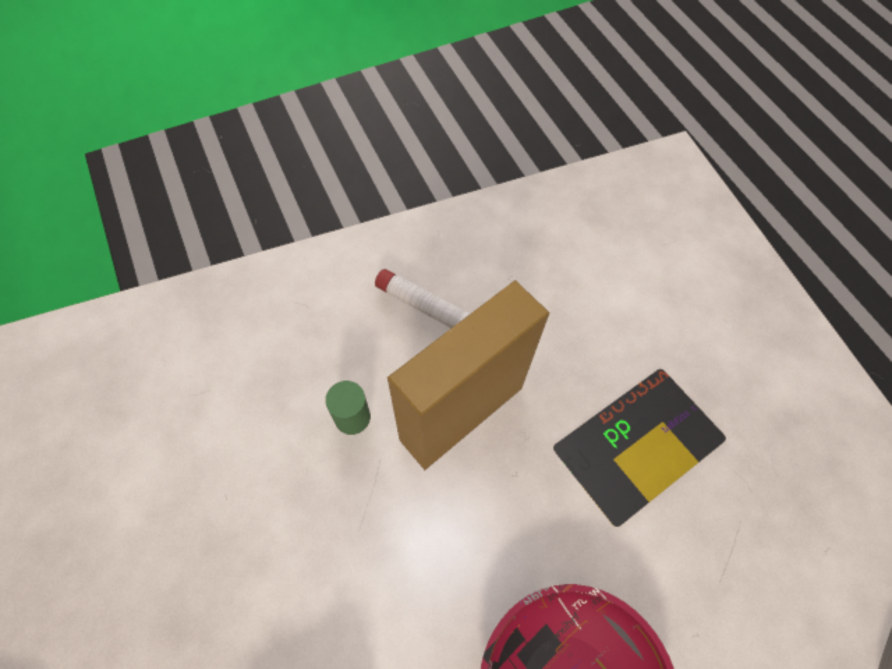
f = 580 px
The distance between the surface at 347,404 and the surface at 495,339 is 3.8 in.
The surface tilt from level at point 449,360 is 0 deg.
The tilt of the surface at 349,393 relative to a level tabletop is 0 deg.
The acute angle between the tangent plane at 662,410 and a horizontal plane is 0 deg.
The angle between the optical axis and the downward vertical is 27 deg.
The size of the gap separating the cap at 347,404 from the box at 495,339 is 0.8 in.
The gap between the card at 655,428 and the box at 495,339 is 1.4 in.
